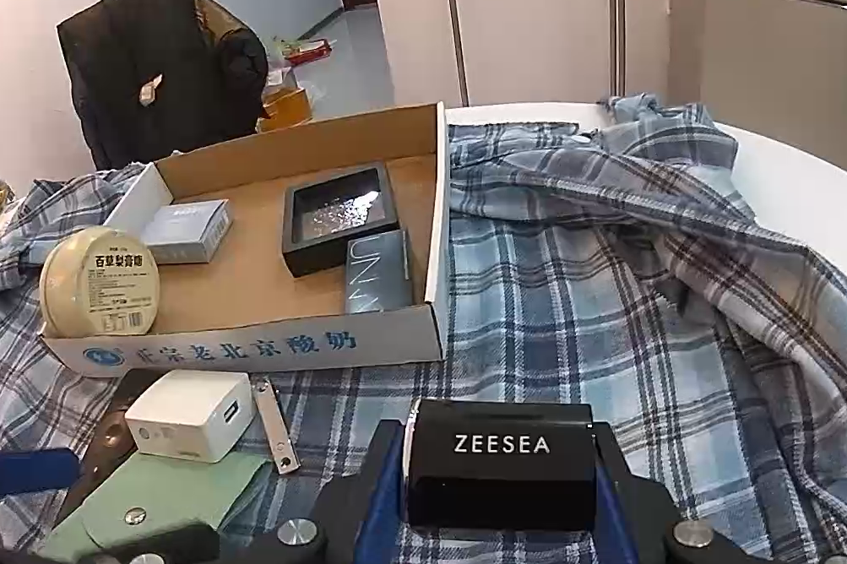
The 3D distance between the dark box seen at (x=351, y=203) and the white charger box seen at (x=192, y=414) comes to 16.5cm.
Lengthwise, the black ZEESEA box seen at (x=487, y=467) comes in at around 3.8cm.
Of the black ZEESEA box seen at (x=487, y=467) and the dark box seen at (x=351, y=203), the shallower in depth is the black ZEESEA box.
